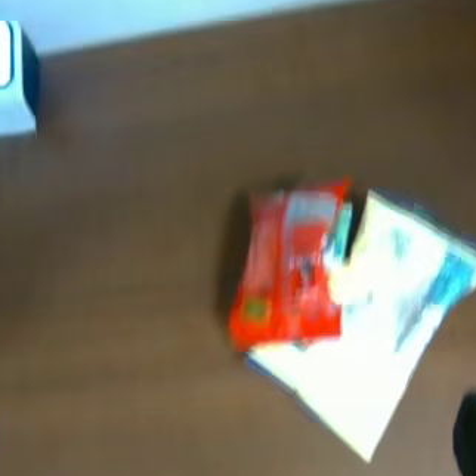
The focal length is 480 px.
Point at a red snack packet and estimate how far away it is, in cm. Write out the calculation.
Location: (286, 311)
Edge pixels: (283, 340), (293, 191)
Span in pixels = sqrt((293 - 283)**2 + (340 - 191)**2) = 149 px
Actual span ~ 13.6 cm
Depth = focal length * actual span / span in pixels = 480 * 13.6 / 149 = 43.8 cm
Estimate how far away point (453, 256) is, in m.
0.428
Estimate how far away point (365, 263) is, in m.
0.456
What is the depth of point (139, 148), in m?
0.595
